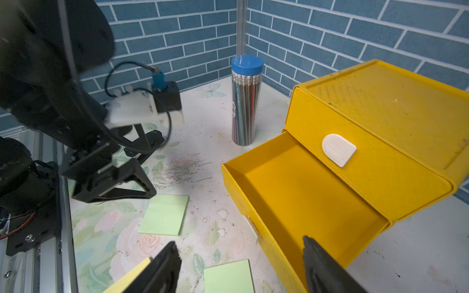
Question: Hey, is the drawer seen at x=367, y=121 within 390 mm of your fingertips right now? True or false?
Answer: True.

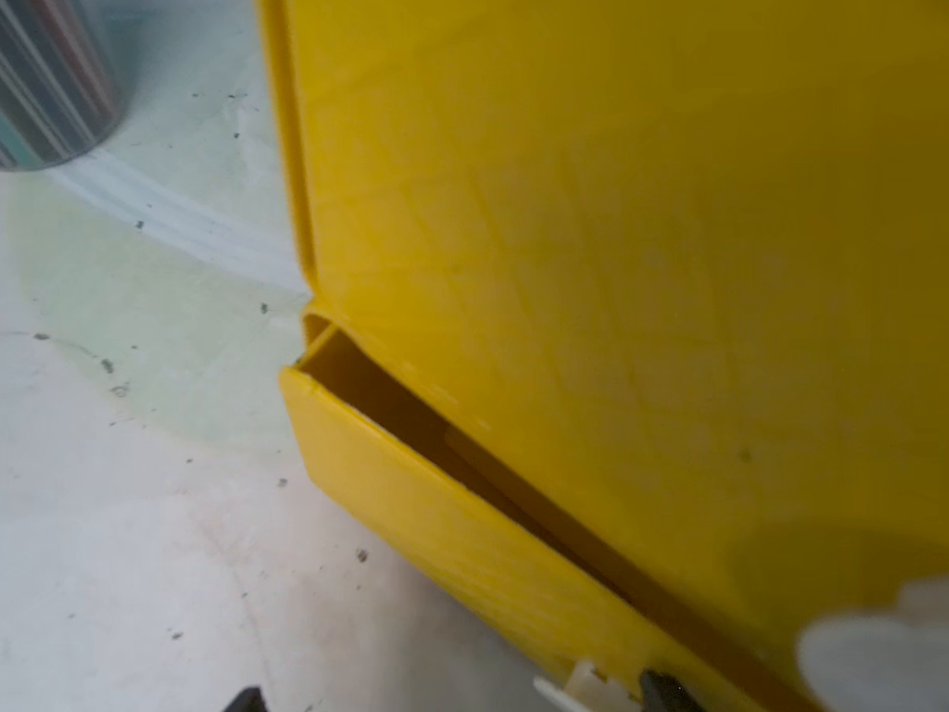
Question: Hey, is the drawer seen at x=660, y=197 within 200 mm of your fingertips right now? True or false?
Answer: True.

